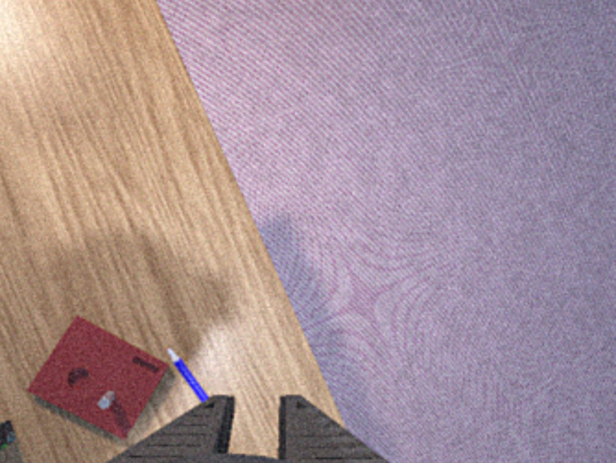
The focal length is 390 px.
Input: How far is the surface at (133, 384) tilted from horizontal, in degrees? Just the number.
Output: 0
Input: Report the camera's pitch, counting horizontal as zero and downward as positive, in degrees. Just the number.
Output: 68
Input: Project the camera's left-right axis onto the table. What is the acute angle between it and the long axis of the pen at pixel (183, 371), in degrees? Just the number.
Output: 53
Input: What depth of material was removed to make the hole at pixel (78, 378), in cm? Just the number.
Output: 0.8
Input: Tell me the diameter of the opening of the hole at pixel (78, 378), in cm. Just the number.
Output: 2.2
